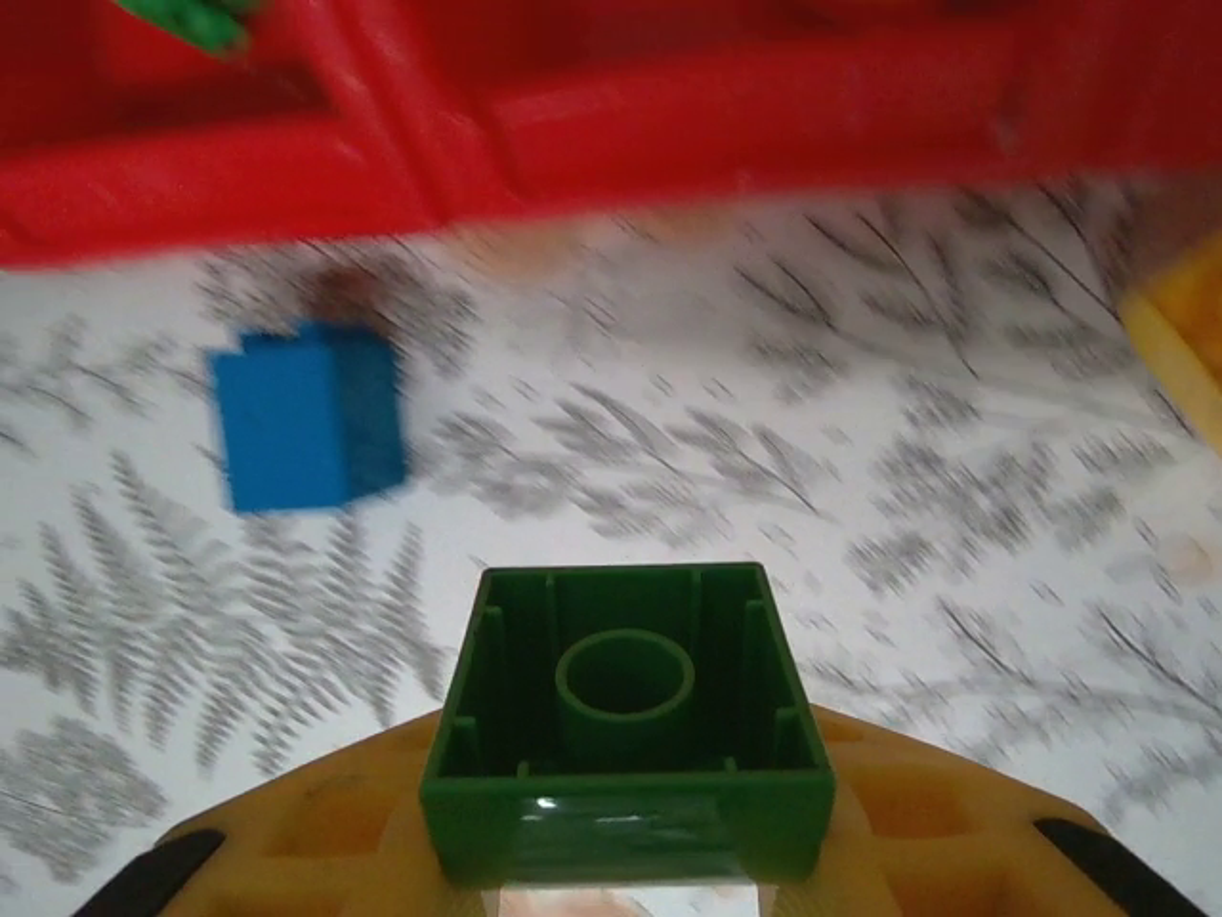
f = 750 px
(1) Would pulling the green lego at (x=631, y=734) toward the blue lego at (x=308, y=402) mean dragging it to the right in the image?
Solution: No.
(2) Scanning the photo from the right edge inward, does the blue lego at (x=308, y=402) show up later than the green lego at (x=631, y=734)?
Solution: Yes.
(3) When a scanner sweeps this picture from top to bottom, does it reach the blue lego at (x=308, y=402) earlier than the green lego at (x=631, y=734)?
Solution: Yes.
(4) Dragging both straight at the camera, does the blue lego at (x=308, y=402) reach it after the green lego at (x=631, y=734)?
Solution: Yes.
